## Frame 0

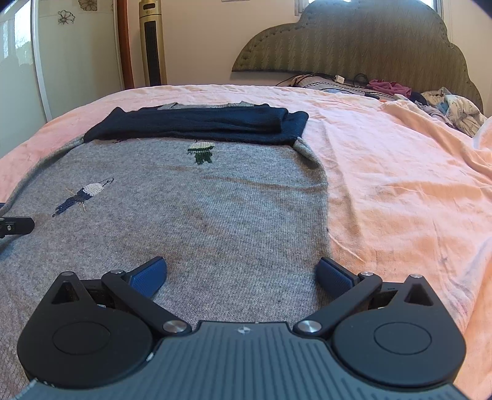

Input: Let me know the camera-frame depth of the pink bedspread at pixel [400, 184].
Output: 20.4 centimeters.
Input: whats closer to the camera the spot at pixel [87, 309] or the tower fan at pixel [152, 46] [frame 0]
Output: The spot at pixel [87, 309].
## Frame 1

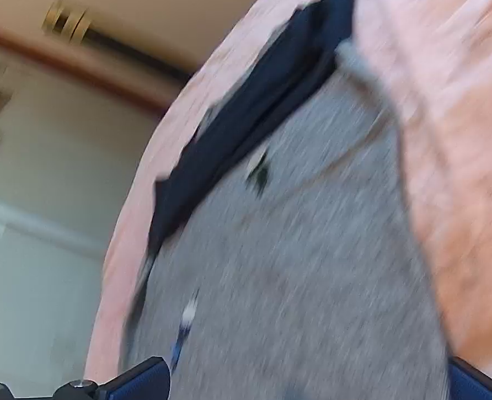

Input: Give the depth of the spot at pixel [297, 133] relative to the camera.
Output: 31.0 centimeters.
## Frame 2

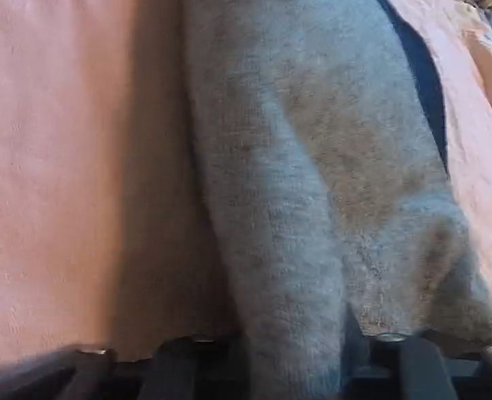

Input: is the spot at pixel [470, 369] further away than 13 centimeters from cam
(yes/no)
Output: No.
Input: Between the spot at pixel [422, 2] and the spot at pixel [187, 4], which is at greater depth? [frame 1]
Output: The spot at pixel [187, 4].
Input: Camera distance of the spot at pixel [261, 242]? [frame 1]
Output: 28.8 centimeters.
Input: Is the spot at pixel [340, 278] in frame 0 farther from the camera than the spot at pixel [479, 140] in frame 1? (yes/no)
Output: No.
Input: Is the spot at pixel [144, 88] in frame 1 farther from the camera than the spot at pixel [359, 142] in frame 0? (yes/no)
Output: Yes.
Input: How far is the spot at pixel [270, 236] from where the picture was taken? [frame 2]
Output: 11.1 centimeters.
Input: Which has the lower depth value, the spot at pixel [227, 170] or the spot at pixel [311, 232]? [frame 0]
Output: The spot at pixel [311, 232].
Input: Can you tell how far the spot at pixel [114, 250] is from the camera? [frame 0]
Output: 14.9 centimeters.
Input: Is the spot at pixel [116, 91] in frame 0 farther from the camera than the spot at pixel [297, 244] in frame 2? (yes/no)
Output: Yes.
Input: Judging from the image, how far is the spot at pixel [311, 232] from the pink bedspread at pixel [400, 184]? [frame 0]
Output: 13.4 centimeters.
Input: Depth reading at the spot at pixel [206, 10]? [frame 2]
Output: 14.4 centimeters.
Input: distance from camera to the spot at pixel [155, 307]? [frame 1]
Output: 45.9 centimeters.
